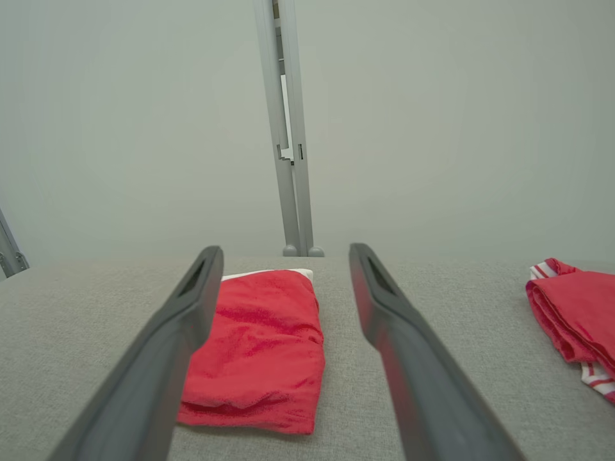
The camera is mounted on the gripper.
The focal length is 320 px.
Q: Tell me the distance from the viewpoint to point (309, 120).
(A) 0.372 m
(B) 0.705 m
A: (B)
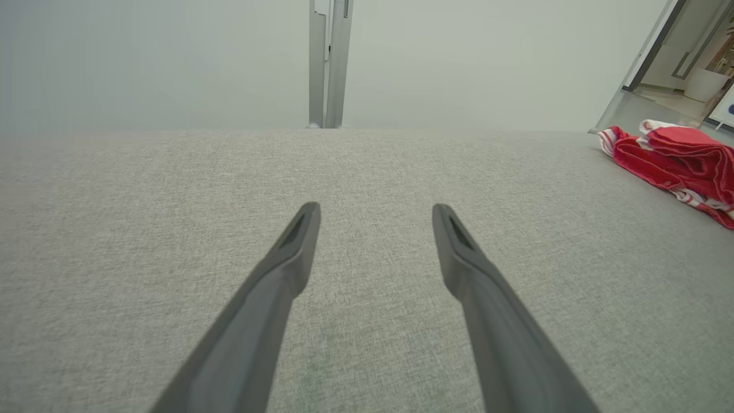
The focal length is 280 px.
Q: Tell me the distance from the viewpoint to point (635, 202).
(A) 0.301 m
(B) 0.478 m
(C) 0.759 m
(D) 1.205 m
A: (A)
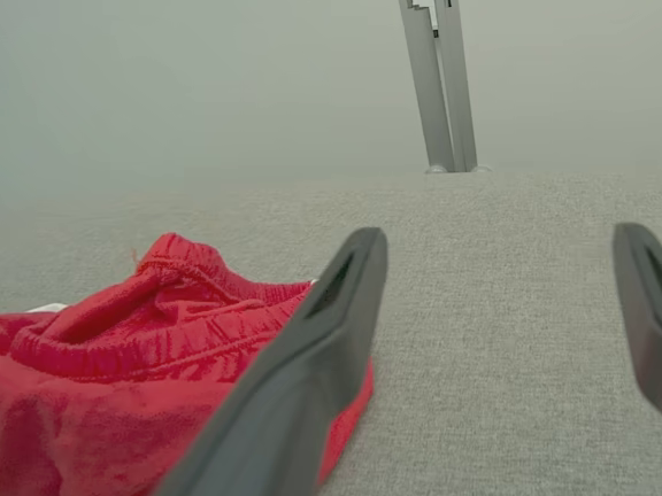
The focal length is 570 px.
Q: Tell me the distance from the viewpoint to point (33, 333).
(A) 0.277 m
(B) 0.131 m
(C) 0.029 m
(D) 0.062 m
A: (A)
